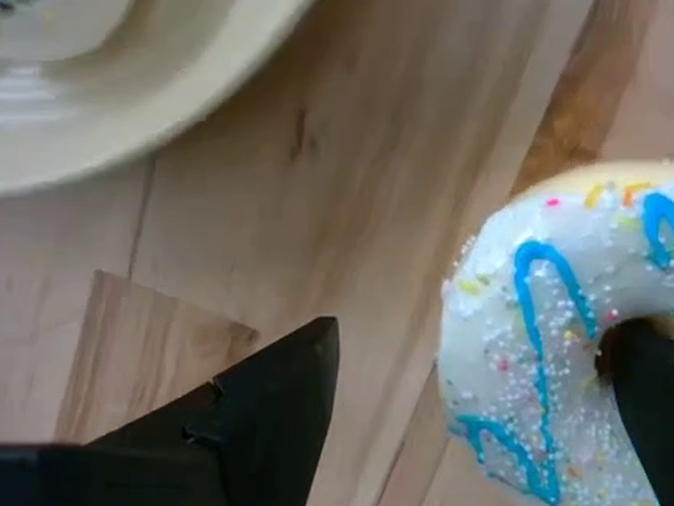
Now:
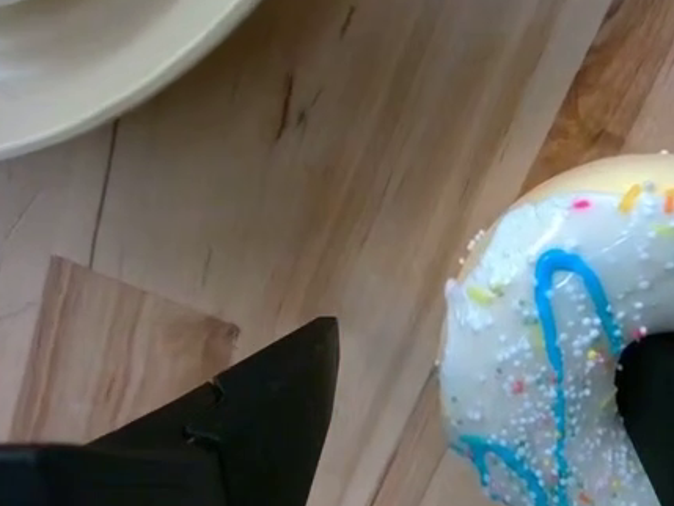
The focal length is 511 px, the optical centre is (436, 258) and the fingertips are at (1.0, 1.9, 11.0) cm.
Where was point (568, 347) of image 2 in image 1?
[545, 327]
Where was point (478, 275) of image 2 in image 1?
[467, 269]
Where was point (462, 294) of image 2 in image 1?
[454, 287]
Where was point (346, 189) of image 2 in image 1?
[352, 205]
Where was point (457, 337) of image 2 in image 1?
[450, 325]
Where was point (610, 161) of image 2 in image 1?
[582, 169]
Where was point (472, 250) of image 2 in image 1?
[464, 253]
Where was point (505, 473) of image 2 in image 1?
[497, 449]
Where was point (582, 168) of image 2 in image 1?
[557, 177]
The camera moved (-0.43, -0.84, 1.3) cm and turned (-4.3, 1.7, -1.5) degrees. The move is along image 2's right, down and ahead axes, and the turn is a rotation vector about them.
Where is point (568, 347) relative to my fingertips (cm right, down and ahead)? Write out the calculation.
Match in image 1: (545, 327)
Lens distortion: small
Corrected for the turn = (545, 327) rotated by (4.3, -1.7, 1.5) degrees = (527, 291)
Parallax in y = 291 - 347 = -56 px
Pixels from centre = 291 - 258 = 33 px
Depth = (focal length * move down - pixels from centre * move ahead) / parallax = (511 * (-0.84) - 33 * 1.3) / (-56) = (-429.24 - 42.9) / (-56) = -472.14 / (-56) = 8.4 cm
Right of the camera = (x - centre x) * depth / focal length = (568 - 436) * 8.4 / 511 = 2.2 cm
Down from the camera = (y - centre y) * depth / focal length = (347 - 258) * 8.4 / 511 = 1.5 cm
Offset = (right, down, depth) - fingertips = (2.2, 1.5, 8.4) - (1.0, 1.9, 11.0) = (1.2, -0.4, -2.6) cm
Between the fingers? maybe
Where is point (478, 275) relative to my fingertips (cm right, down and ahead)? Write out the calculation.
Match in image 1: (467, 269)
Lens distortion: small
Corrected for the turn = (467, 269) rotated by (4.3, -1.7, 1.5) degrees = (452, 231)
Parallax in y = 231 - 275 = -44 px
Pixels from centre = 231 - 258 = -27 px
Depth = (focal length * move down - pixels from centre * move ahead) / parallax = (511 * (-0.84) - (-27) * 1.3) / (-44) = (-429.24 - (-35.1)) / (-44) = -394.14 / (-44) = 9.0 cm
Right of the camera = (x - centre x) * depth / focal length = (478 - 436) * 9.0 / 511 = 0.7 cm
Down from the camera = (y - centre y) * depth / focal length = (275 - 258) * 9.0 / 511 = 0.3 cm
Offset = (right, down, depth) - fingertips = (0.7, 0.3, 9.0) - (1.0, 1.9, 11.0) = (-0.3, -1.6, -2.0) cm
Between the fingers? no
